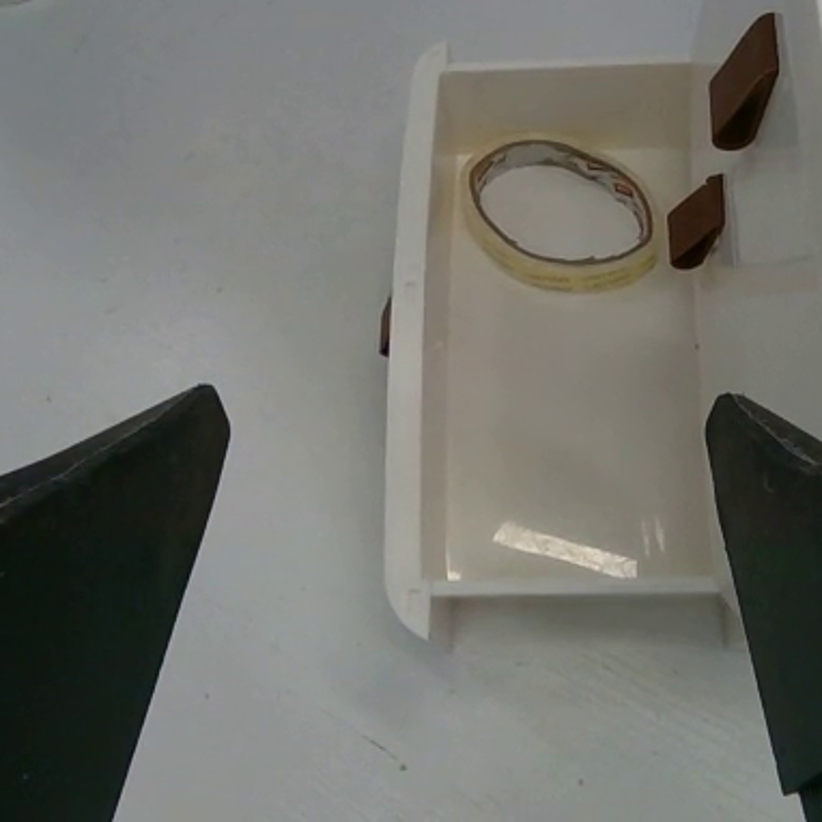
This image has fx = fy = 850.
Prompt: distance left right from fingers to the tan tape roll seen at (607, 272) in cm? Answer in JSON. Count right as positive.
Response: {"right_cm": 5.9}

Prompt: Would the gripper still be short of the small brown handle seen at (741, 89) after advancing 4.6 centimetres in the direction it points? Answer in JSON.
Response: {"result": true}

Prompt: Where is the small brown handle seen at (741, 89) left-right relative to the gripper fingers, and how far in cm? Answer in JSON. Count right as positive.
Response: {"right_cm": 7.1}

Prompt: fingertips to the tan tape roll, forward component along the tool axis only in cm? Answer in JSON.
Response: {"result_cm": 20.4}

